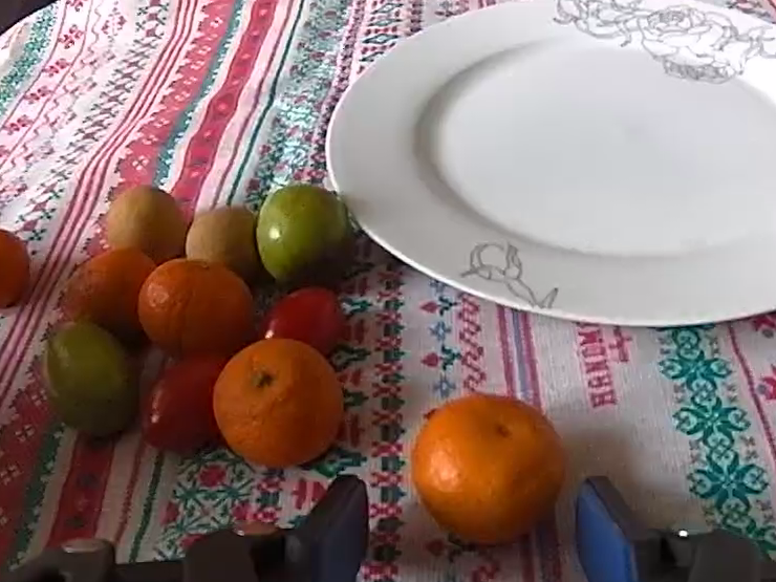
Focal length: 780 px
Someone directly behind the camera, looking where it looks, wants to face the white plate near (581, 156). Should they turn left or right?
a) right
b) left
a) right
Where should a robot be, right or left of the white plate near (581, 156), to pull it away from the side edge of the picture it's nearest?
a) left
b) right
a) left
